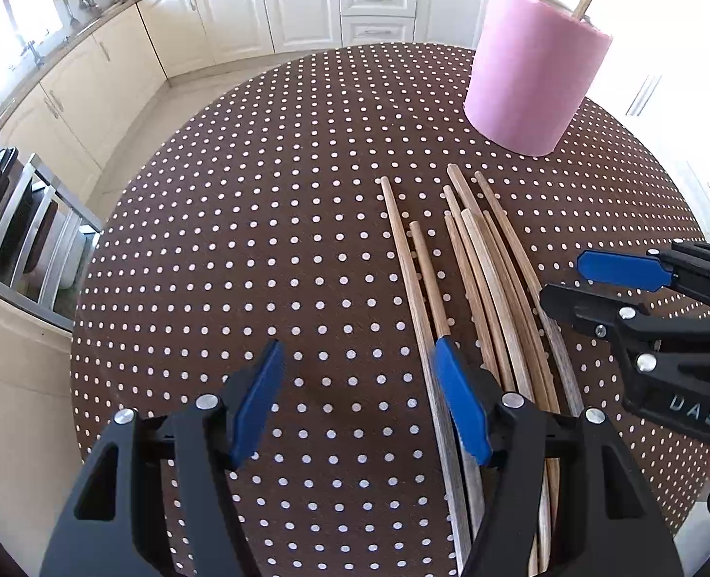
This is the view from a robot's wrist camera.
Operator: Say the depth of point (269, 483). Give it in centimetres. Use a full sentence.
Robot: The z-distance from the camera to point (269, 483) is 11.3 cm.
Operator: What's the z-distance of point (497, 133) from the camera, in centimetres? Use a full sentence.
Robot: The estimated depth of point (497, 133) from the camera is 17.7 cm.
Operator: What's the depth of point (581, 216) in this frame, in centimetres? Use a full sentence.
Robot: The camera is separated from point (581, 216) by 16.0 cm.
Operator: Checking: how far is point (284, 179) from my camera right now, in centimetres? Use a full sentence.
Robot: From where the picture was taken, point (284, 179) is about 17.5 cm away.
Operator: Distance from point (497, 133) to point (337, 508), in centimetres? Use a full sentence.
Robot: The distance of point (337, 508) from point (497, 133) is about 24.5 cm.
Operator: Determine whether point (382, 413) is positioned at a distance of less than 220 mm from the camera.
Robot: Yes.
